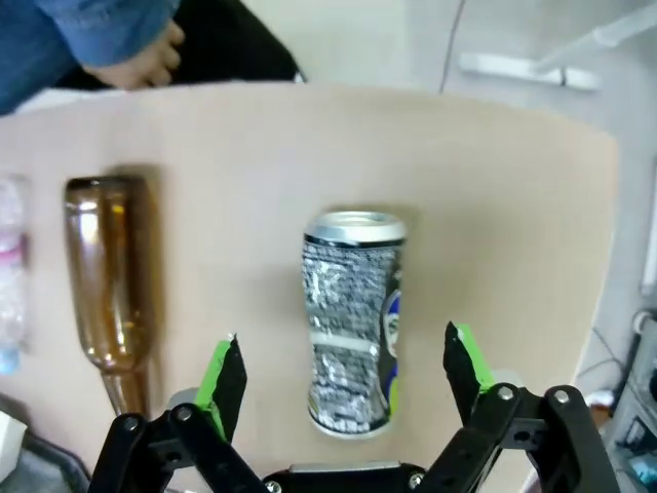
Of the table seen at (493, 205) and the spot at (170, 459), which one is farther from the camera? the table seen at (493, 205)
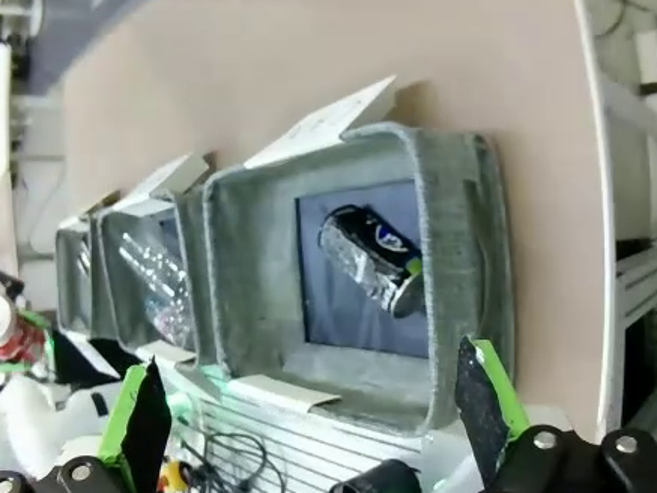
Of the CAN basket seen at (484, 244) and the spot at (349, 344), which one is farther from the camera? the spot at (349, 344)
